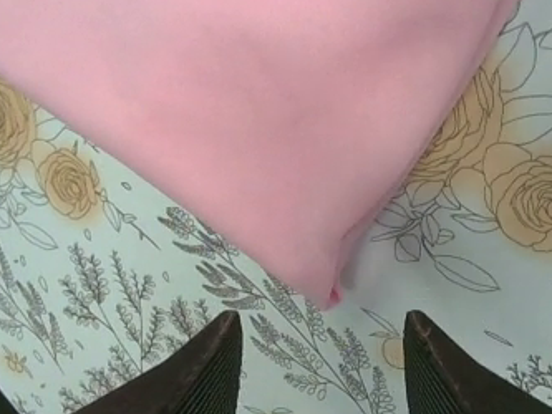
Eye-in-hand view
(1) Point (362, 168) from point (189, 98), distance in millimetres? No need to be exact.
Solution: Approx. 57 millimetres
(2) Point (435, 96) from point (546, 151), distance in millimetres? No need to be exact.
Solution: Approx. 34 millimetres
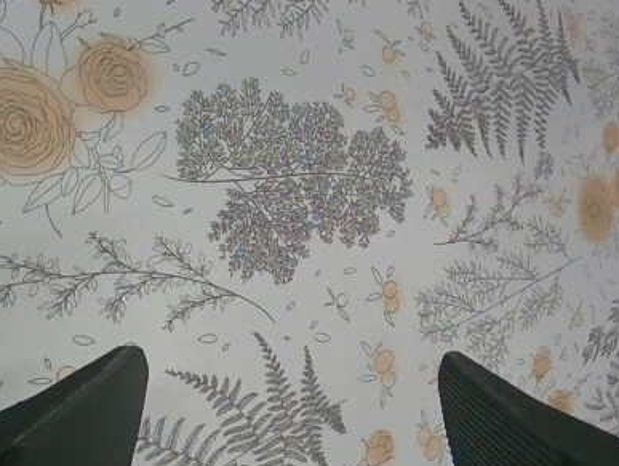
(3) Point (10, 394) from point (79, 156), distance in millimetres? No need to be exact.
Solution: Approx. 90 millimetres
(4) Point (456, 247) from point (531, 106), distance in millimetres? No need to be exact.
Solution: Approx. 112 millimetres
